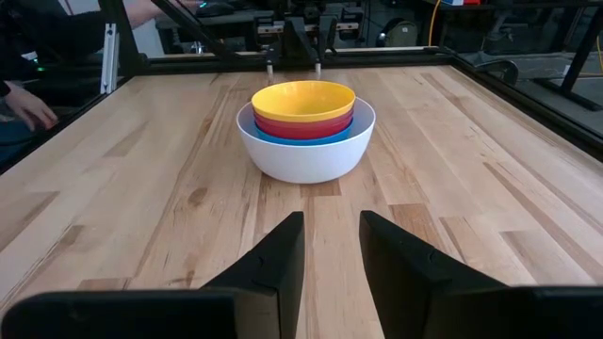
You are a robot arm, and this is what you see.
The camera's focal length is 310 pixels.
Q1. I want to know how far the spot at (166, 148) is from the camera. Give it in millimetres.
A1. ~414 mm

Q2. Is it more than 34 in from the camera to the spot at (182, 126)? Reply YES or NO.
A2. NO

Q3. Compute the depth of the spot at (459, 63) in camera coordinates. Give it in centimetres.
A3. ~69.3 cm

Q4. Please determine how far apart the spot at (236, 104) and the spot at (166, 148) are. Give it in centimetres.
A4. ~16.6 cm

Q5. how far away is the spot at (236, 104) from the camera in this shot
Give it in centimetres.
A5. ~53.8 cm

